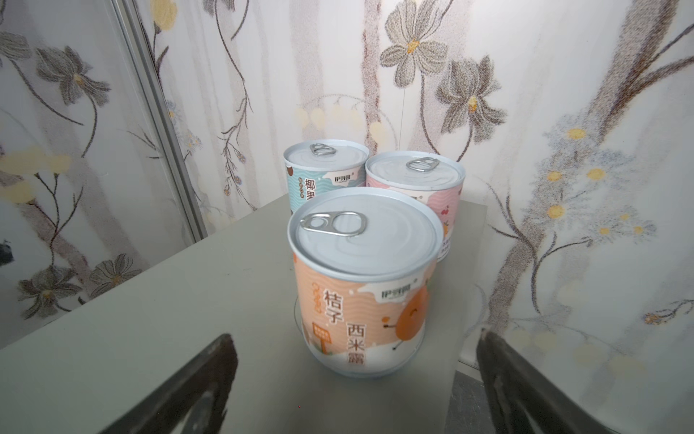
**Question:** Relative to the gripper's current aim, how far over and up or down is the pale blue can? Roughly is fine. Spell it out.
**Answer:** left one inch; up one inch

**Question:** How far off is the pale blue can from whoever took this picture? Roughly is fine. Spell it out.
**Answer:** eight inches

